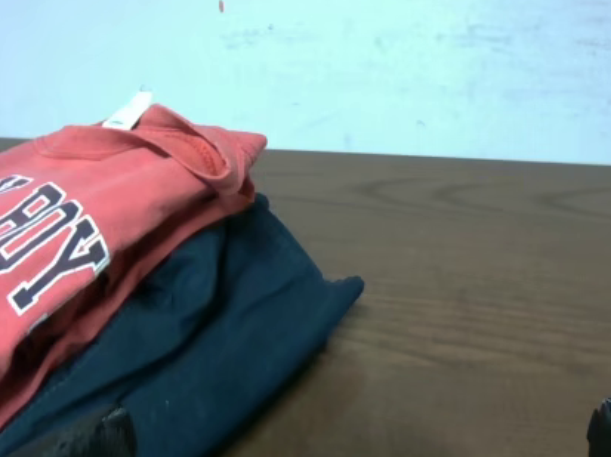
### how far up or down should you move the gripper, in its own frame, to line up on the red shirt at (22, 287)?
Down by 26mm

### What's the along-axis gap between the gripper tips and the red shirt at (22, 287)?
101mm

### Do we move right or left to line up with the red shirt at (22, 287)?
Left

